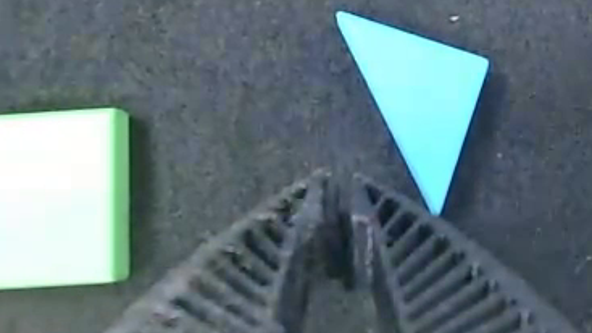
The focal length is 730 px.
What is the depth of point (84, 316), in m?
0.156
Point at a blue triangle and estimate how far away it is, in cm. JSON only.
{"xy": [413, 104], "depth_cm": 15.2}
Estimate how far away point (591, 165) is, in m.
0.158
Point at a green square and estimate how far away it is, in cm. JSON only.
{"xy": [34, 199], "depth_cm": 15.1}
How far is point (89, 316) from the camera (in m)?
0.156
